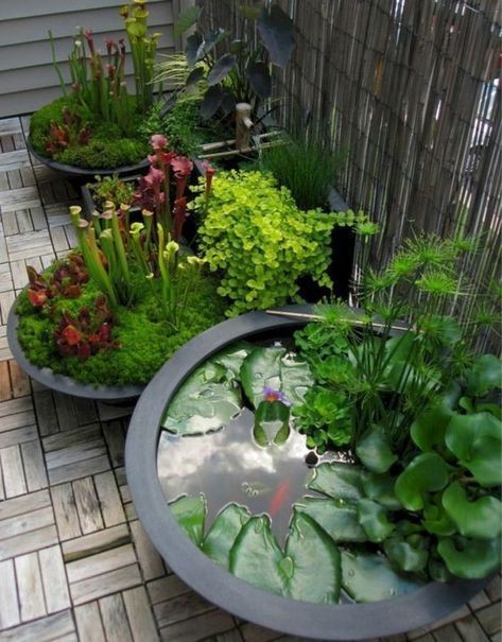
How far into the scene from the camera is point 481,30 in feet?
5.61

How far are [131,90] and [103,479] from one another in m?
2.49

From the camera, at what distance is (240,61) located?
290 cm

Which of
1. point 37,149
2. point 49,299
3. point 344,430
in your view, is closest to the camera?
point 344,430

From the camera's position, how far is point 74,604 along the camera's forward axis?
6.42 feet

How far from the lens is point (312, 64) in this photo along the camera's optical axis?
2596mm

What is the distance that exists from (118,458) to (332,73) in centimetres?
149

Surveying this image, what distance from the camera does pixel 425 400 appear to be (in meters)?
1.83

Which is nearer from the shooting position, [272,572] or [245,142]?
[272,572]

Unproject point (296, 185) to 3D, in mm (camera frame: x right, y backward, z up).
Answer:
(154, -2406, 458)

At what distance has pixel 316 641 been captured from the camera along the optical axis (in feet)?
5.74

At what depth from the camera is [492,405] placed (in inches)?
69.4

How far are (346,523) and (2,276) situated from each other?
6.01 feet

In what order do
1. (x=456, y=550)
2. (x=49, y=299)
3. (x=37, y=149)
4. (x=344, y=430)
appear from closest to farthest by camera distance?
(x=456, y=550)
(x=344, y=430)
(x=49, y=299)
(x=37, y=149)

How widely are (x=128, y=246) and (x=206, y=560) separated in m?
1.19

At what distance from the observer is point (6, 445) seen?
233 centimetres

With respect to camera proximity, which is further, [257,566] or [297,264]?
[297,264]

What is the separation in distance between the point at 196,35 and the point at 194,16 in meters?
0.12

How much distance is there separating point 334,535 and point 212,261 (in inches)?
37.2

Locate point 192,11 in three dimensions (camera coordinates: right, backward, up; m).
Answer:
(-0.24, -2.91, 1.26)

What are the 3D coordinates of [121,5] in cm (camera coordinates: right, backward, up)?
(-66, -365, 161)

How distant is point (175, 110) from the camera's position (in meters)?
3.04

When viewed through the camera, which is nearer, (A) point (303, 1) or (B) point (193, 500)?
(B) point (193, 500)
